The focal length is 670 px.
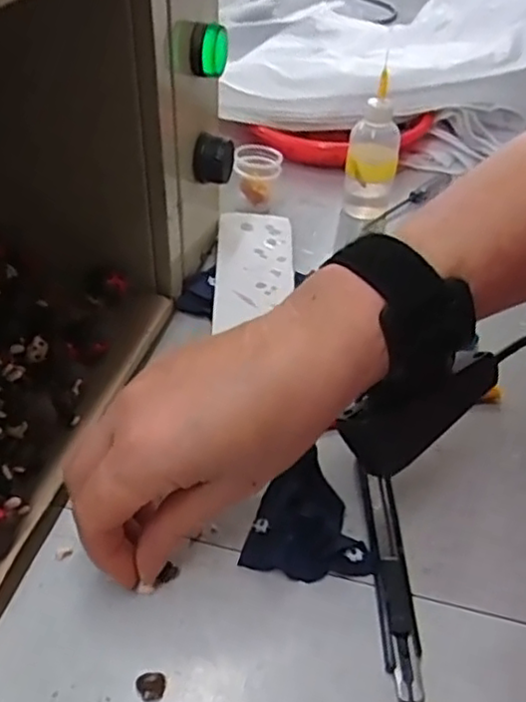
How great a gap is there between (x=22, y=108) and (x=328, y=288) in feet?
0.69

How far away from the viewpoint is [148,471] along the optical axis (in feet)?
0.80

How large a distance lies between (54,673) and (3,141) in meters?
0.28

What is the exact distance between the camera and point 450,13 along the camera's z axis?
2.686 feet

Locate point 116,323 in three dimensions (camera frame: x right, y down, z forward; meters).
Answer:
(-0.089, -0.016, 0.406)

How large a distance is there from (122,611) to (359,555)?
0.368ft

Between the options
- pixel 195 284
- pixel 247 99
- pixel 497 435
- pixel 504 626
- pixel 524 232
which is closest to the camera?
pixel 524 232

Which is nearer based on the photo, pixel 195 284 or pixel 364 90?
pixel 195 284

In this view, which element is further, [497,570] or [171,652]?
[497,570]

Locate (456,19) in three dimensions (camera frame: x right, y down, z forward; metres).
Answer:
(0.218, -0.371, 0.803)

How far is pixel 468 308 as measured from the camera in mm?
255

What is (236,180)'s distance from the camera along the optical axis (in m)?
0.55

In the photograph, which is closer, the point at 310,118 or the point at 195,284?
the point at 195,284

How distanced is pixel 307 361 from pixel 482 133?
1.687ft

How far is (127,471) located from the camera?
247 millimetres

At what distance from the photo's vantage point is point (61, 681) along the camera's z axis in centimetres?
26.1

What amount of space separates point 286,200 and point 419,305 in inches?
14.06

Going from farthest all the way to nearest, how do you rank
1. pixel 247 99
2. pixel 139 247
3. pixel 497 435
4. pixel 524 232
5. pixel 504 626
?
pixel 247 99 > pixel 139 247 > pixel 497 435 > pixel 504 626 > pixel 524 232

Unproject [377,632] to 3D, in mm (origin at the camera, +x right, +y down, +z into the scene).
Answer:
(49, 122, 283)

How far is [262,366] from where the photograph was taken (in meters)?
0.25

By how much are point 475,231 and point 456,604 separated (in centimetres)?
16.3

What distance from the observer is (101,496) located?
0.25 m

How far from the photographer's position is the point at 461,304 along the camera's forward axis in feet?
0.83
